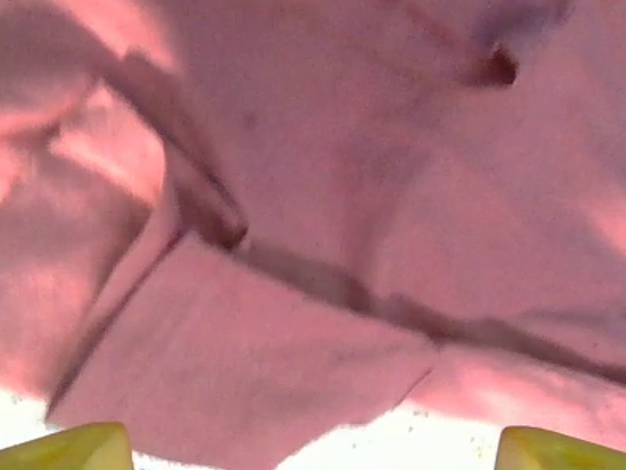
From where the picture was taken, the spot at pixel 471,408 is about twenty-six centimetres away.
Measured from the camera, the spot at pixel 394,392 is twenty-five centimetres away.
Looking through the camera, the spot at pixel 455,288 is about twenty-five centimetres away.
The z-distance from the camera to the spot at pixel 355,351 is twenty-four centimetres.
